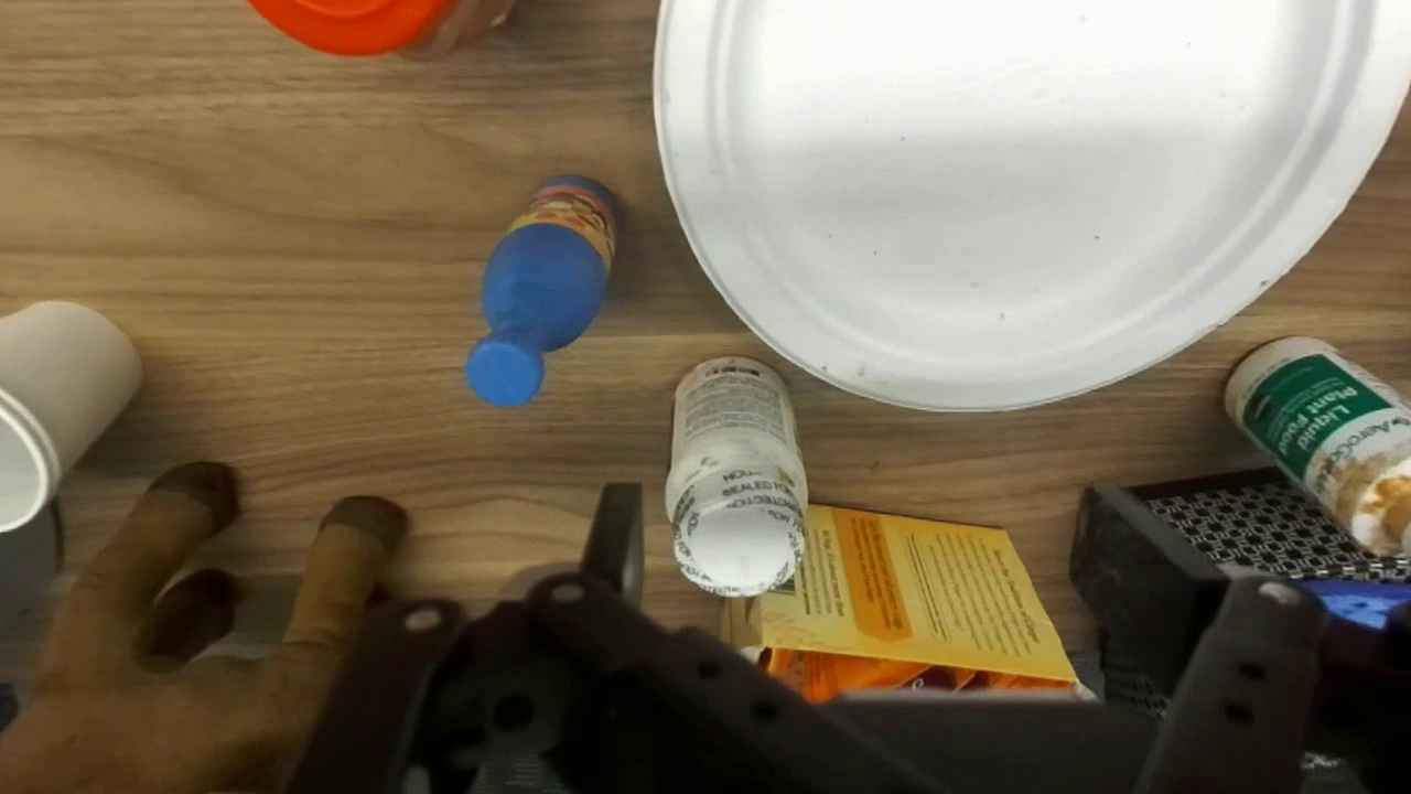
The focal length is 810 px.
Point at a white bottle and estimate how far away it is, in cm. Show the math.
Position in the image: (734, 484)
Edges: (667, 476), (806, 476)
Size in pixels = 806 - 667 = 139 px
True size ≈ 4.3 cm
Depth = focal length * true size / size in pixels = 810 * 4.3 / 139 = 25.1 cm
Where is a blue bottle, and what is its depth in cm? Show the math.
Position in the image: (546, 281)
Edges: (482, 277), (601, 307)
Size in pixels = sqrt((601 - 482)^2 + (307 - 277)^2) = 123 px
True size ≈ 3.2 cm
Depth = focal length * true size / size in pixels = 810 * 3.2 / 123 = 21.1 cm
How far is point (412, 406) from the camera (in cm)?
31.3
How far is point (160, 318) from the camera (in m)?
0.29
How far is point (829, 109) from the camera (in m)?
0.26
